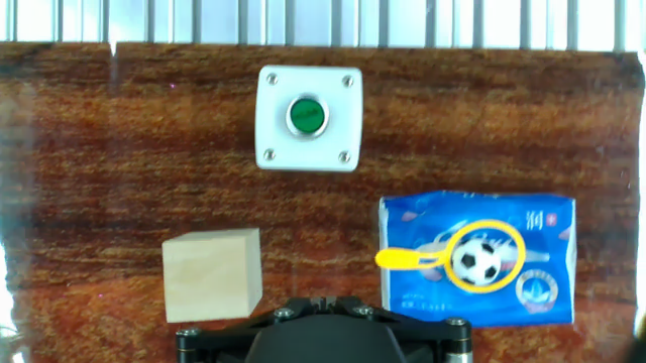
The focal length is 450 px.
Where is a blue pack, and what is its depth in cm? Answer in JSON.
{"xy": [534, 227], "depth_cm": 30.9}
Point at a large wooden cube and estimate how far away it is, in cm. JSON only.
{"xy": [211, 274], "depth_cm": 31.1}
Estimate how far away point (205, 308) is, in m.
0.309
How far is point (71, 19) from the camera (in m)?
0.383
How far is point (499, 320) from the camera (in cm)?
31.2
